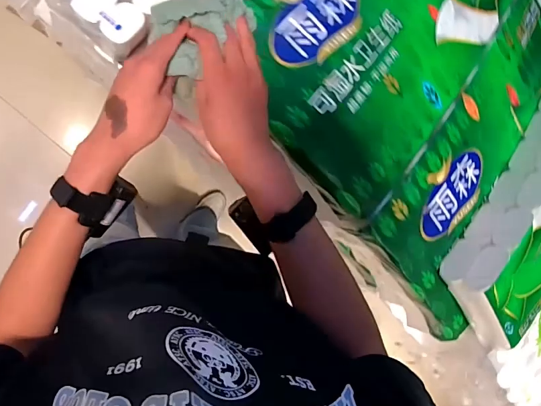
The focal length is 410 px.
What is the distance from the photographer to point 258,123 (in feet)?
1.42

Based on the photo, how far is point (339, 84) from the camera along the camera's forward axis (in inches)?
19.60

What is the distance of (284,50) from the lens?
467 millimetres

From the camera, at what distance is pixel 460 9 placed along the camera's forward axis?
56.3 cm

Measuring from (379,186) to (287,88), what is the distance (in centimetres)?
17.7

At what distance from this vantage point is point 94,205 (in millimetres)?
373

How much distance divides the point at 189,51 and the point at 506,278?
49.6 centimetres

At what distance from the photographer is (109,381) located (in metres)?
0.27

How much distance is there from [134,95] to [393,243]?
1.295 feet

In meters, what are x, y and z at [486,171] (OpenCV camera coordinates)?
(0.362, -0.059, 0.615)

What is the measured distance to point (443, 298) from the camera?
62.1 centimetres

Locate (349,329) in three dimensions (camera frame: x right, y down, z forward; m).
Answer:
(0.085, 0.125, 0.404)

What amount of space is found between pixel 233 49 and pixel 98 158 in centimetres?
17.9

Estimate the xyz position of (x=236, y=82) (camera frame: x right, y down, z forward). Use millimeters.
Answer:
(-30, -123, 410)

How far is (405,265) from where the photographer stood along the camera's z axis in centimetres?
58.5

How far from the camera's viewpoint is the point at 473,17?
576 millimetres

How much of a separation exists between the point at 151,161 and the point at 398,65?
3.619 feet
